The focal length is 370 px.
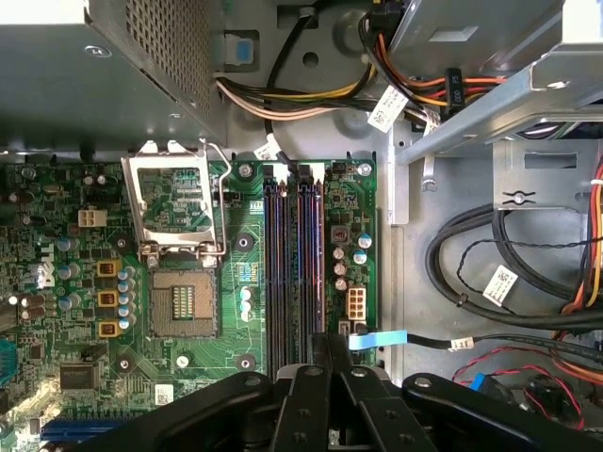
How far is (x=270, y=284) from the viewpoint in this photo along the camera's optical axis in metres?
0.224

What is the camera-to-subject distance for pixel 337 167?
223mm

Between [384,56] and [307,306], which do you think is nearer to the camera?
[384,56]

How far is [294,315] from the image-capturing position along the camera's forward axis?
0.744ft

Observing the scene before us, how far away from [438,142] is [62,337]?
243 mm

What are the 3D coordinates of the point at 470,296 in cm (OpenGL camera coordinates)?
(11.0, -4.3, -24.1)

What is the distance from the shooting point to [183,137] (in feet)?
0.640

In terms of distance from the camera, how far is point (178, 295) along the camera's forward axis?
0.747 feet

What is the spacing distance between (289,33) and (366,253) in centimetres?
14.7

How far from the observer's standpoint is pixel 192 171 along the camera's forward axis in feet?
0.742

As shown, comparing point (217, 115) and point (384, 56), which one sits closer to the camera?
point (384, 56)

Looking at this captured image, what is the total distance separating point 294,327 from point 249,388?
0.124 meters

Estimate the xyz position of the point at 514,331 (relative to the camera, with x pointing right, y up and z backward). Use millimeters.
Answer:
(138, -66, -240)

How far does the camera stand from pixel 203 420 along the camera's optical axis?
0.300ft

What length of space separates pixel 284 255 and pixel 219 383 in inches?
4.79

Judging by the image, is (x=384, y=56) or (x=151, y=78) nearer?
(x=151, y=78)

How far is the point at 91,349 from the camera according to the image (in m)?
0.228
